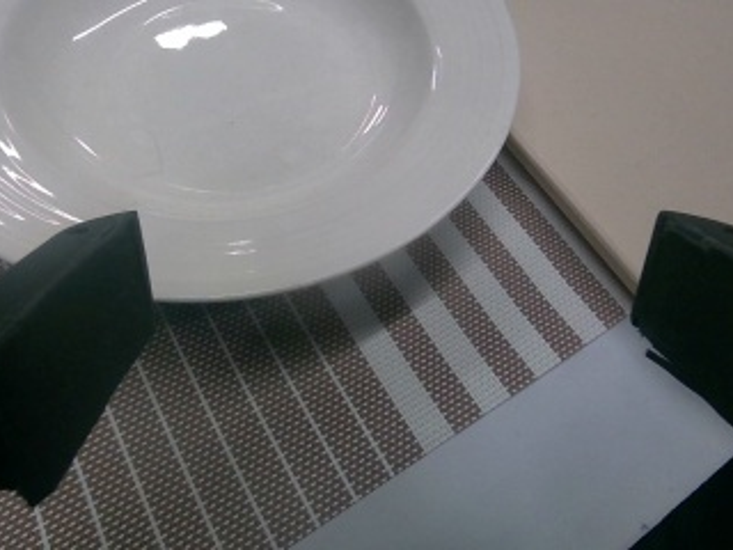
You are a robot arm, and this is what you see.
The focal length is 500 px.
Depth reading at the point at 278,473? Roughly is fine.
roughly 0.14 m
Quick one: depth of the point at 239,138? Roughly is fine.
roughly 0.19 m
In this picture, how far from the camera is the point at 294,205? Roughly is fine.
roughly 0.18 m
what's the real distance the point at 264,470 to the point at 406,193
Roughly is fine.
roughly 0.09 m
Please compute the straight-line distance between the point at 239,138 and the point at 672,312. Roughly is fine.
roughly 0.16 m
